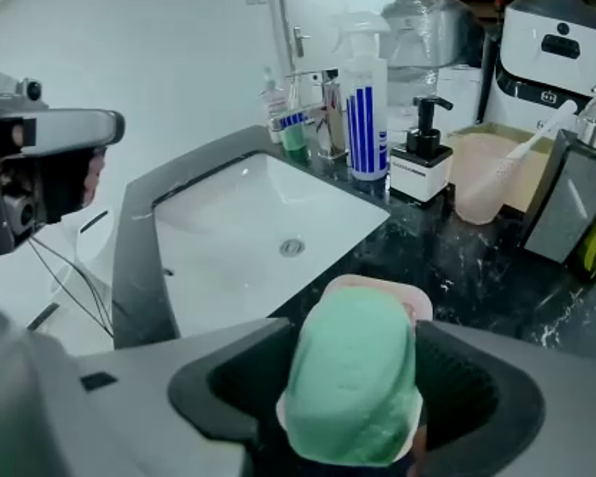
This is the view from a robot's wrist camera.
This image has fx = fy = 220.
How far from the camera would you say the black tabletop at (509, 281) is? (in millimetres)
149 mm.
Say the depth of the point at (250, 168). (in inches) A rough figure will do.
22 in.
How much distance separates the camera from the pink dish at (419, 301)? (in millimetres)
148 mm.
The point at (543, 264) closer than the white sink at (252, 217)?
Yep.
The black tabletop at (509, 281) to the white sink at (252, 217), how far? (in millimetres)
373 mm.
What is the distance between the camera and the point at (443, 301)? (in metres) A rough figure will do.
0.17 m.
